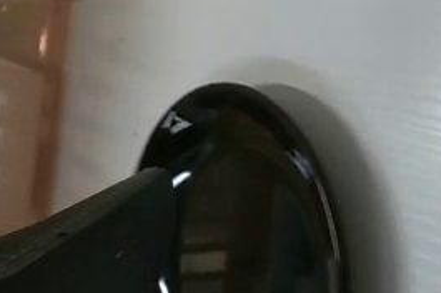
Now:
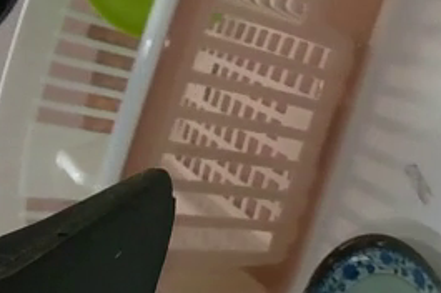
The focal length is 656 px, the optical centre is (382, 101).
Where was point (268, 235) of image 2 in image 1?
out of view
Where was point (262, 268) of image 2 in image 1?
out of view
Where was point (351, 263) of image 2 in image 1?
out of view
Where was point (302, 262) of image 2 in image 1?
out of view
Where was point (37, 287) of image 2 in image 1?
on the gripper
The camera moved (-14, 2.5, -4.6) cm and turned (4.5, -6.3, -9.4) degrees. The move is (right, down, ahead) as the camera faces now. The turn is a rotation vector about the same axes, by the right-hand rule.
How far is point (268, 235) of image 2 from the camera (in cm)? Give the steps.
Same point in image 1: out of view, so can't triangulate
Depth by eye ≈ 44.7 cm
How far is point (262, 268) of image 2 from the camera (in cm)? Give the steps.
Same point in image 1: out of view, so can't triangulate
Depth by eye ≈ 46.1 cm
